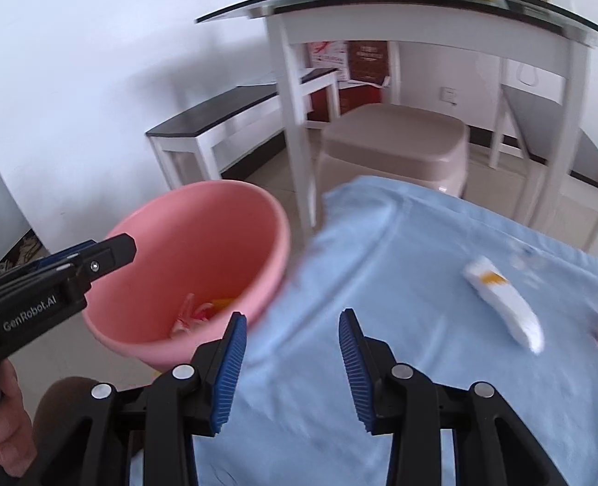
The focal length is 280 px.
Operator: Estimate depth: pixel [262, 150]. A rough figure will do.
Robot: 148 cm
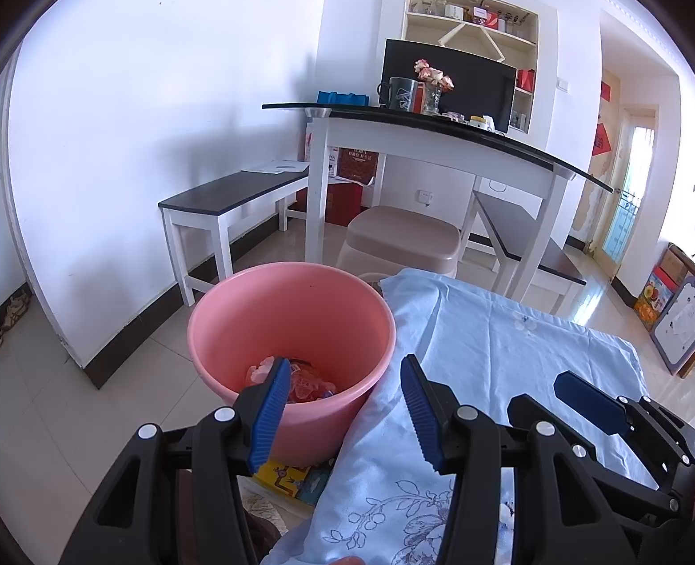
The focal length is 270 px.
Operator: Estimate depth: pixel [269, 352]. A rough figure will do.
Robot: 41 cm
